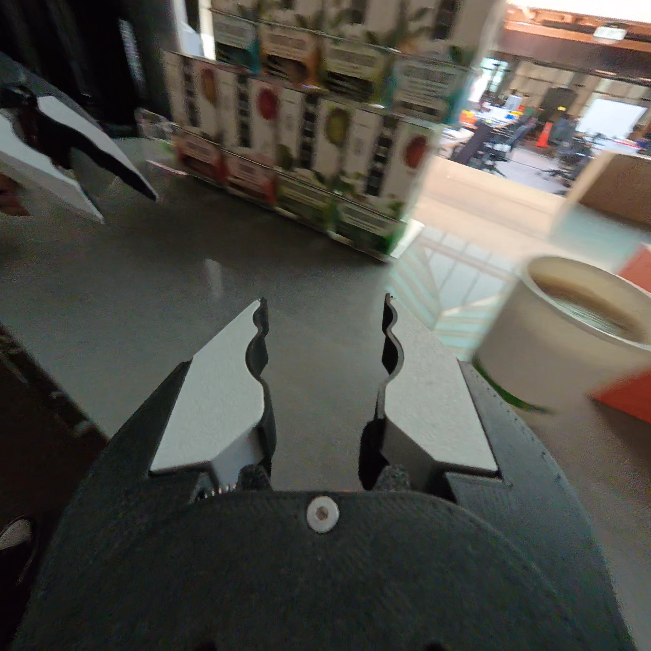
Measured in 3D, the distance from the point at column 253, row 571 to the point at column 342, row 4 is 47.3 centimetres.
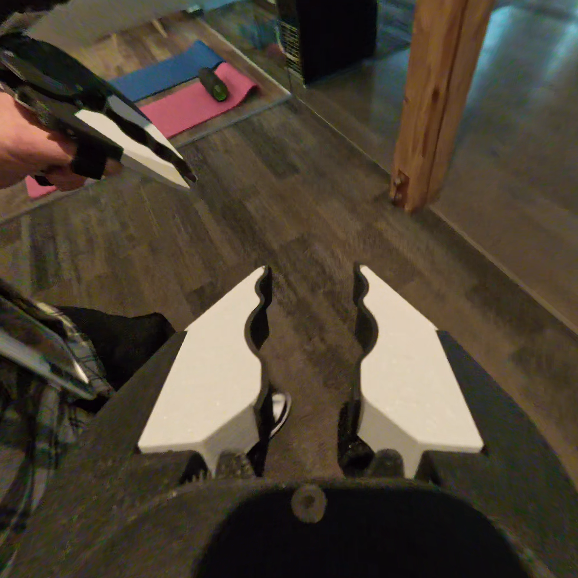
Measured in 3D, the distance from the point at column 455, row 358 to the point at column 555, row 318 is 142.0 centimetres.
